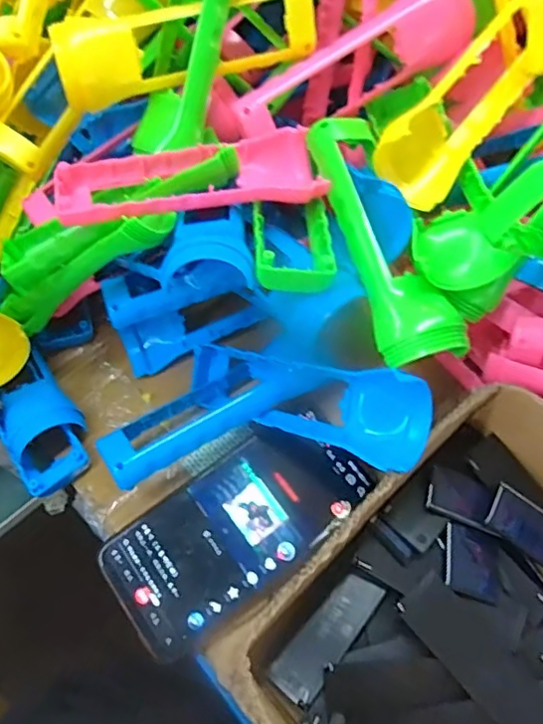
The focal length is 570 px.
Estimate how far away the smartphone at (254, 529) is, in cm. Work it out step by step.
Edge pixels: (139, 635), (351, 454)
Actual size across the view: about 17.0 cm
Apparent size = sqrt((351 - 139)^2 + (635 - 454)^2) = 279 px
Depth = focal length * actual size / apparent size = 570 * 17.0 / 279 = 34.7 cm
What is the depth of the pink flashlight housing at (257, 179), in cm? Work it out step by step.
Edge pixels: (23, 206), (321, 177)
Actual size across the view: about 17.7 cm
Apparent size = sqrt((321 - 23)^2 + (206 - 177)^2) = 299 px
Depth = focal length * actual size / apparent size = 570 * 17.7 / 299 = 33.7 cm
